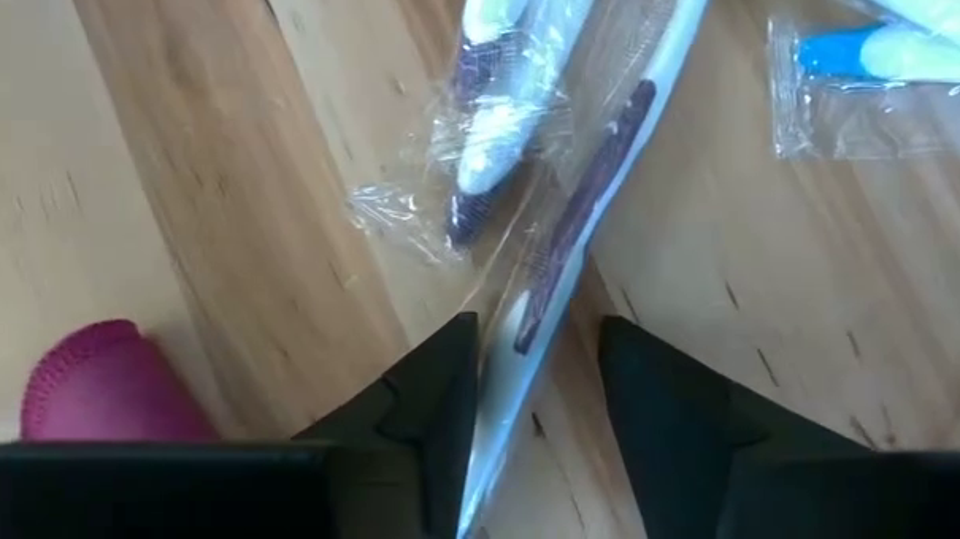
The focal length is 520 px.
**Question:** Relative to the gripper's current aim, how far over and up or down is the magenta cloth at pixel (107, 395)? (Unit: metres)
**Answer:** Shift it 0.089 meters left and 0.006 meters down.

**Question:** Report the depth value at the magenta cloth. (Unit: metres)
**Answer:** I'd estimate 0.103 meters.

